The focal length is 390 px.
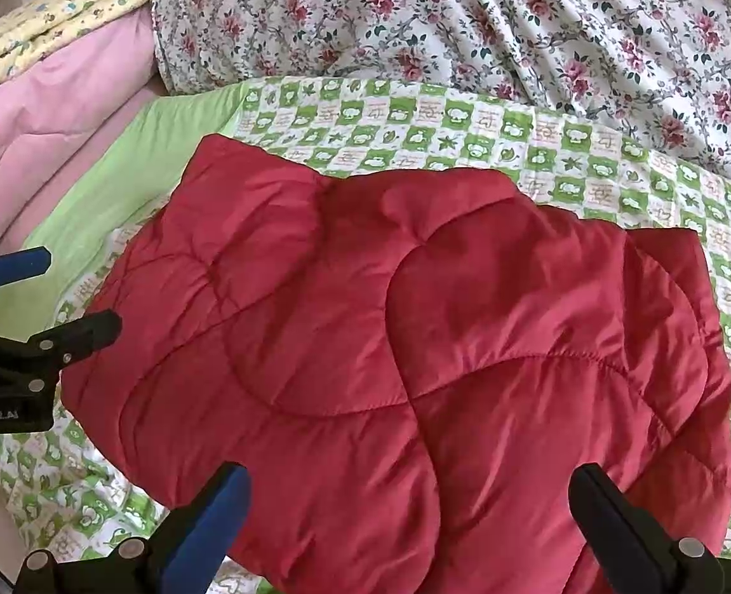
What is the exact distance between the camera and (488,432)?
0.154m

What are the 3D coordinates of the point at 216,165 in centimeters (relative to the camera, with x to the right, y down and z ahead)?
(-13.4, -11.9, 31.8)

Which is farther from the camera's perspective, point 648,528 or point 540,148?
point 540,148

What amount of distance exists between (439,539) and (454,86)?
54.5cm

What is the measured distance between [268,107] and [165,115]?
283mm

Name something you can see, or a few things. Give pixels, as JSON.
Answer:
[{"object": "yellow printed cloth", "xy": [44, 25]}]

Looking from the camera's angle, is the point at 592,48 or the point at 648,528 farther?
the point at 592,48

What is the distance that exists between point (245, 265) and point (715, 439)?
0.974ft

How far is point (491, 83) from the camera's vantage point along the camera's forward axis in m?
0.459

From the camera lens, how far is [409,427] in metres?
0.164

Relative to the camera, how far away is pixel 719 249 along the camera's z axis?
303 millimetres

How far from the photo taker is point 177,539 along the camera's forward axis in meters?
0.063

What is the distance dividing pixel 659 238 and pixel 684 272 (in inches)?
1.30

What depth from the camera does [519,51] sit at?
409 millimetres

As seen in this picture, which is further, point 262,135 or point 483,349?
point 262,135

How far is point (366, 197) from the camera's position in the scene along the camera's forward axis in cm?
26.7

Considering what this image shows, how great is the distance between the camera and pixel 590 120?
16.82 inches

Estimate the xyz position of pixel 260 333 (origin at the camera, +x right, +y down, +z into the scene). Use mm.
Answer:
(-59, 19, 210)
